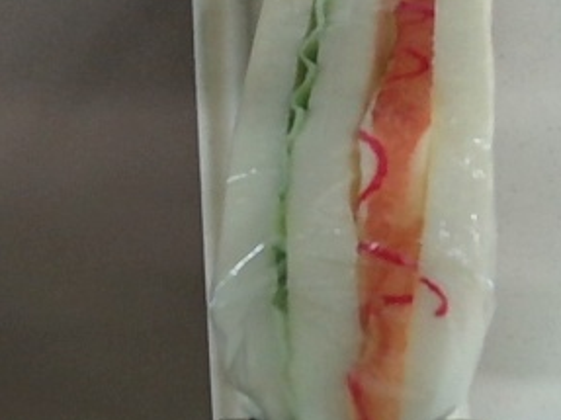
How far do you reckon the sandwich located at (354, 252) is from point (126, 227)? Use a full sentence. As the crow flies, the sandwich located at (354, 252) to point (126, 227) is 11.4 cm.
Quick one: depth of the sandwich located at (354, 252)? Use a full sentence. Seen from the camera, the sandwich located at (354, 252) lies at a depth of 13.0 cm.
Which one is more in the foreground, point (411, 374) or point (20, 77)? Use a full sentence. Comparing point (411, 374) and point (20, 77), the smaller distance from the camera belongs to point (411, 374).
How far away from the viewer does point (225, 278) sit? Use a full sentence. Relative to the camera, point (225, 278) sits at a depth of 13.8 cm.
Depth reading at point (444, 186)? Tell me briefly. The z-distance from the camera to point (444, 186) is 13.1 cm.
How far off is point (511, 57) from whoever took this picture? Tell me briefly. The image puts point (511, 57) at a depth of 17.9 cm.
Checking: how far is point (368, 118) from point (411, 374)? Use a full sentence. The direct distance between point (368, 118) and point (411, 374) works out to 4.6 cm.
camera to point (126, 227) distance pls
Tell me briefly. By my estimate, point (126, 227) is 22.8 cm from the camera.
